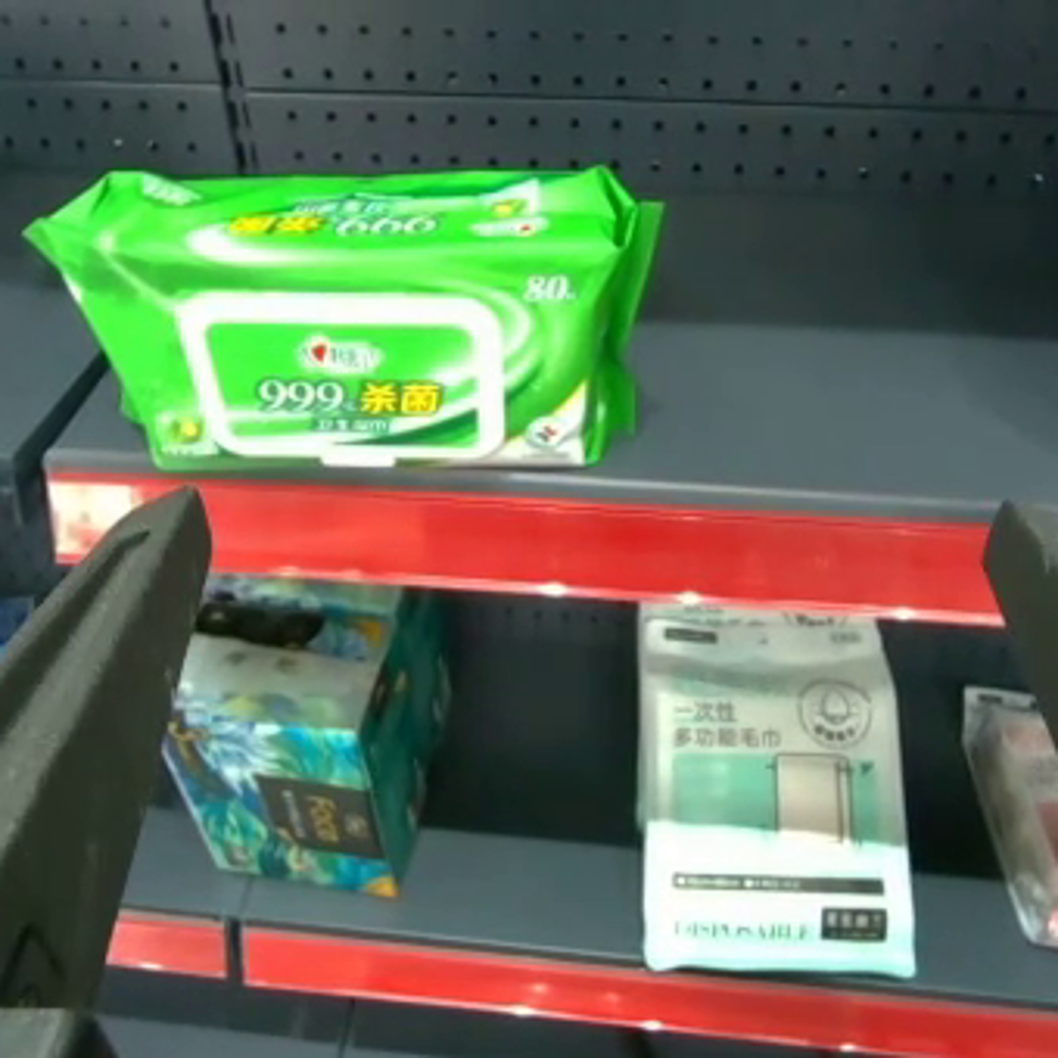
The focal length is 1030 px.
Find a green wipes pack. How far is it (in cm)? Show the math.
Pixel: (346, 322)
Edge pixels: (92, 320), (633, 317)
Span in pixels = √((633 − 92)² + (320 − 317)²) = 541 px
Real span ≈ 19.3 cm
Distance from the camera = focal length × real span ÷ span in pixels = 1030 × 19.3 ÷ 541 = 36.7 cm
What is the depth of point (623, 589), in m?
0.41
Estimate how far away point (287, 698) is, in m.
0.57
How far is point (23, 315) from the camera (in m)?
0.49
